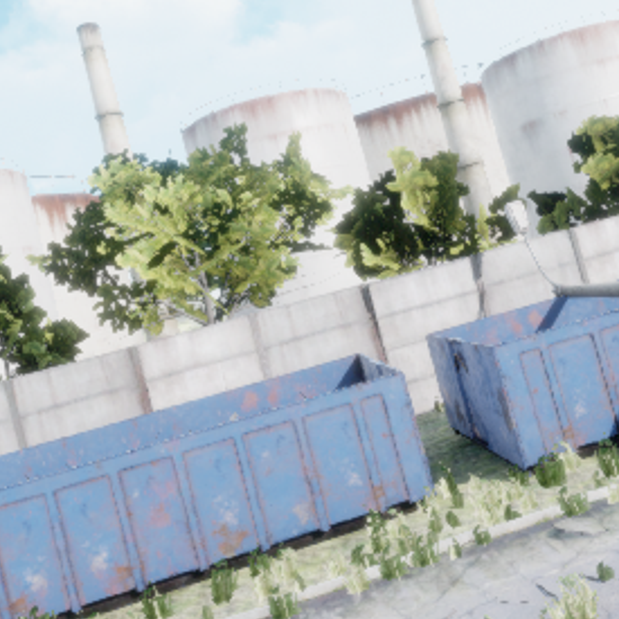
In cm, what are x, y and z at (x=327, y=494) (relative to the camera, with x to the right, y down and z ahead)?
(32, 294, 1221)

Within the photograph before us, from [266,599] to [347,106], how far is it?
151 ft

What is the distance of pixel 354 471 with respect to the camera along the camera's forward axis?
40.2ft

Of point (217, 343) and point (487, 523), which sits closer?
point (487, 523)

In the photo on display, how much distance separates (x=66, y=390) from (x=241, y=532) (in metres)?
8.22

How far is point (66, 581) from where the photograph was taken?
11794 millimetres

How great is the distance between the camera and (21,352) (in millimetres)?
23998

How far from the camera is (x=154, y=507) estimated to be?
39.2ft

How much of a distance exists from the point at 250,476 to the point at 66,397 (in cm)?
822

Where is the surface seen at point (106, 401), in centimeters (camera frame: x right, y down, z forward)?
(-501, 219, 1861)

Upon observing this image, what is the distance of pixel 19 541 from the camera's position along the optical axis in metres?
11.8

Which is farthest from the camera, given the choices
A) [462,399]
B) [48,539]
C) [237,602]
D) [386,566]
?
[462,399]

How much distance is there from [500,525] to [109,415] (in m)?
11.2

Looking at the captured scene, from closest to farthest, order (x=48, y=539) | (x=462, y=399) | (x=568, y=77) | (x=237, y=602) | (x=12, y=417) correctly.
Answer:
(x=237, y=602)
(x=48, y=539)
(x=462, y=399)
(x=12, y=417)
(x=568, y=77)

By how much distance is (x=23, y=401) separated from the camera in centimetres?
1839

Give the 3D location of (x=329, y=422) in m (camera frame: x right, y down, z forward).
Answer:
(0.36, 1.79, 12.19)

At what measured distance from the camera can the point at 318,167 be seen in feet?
161

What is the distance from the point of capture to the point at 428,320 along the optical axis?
1932cm

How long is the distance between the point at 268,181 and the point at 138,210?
13.1 feet

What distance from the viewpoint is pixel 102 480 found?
11860mm

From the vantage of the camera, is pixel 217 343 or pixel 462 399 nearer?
pixel 462 399

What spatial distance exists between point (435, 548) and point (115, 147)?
43.9 m

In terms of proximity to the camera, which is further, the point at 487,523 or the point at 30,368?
the point at 30,368
